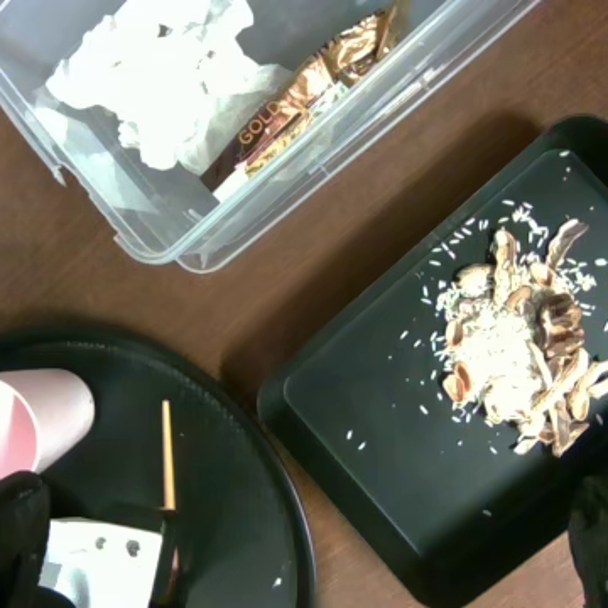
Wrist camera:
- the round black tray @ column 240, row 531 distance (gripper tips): 0.325 m
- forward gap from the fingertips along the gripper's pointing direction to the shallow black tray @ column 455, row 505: 0.207 m
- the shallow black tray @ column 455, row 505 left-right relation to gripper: Right
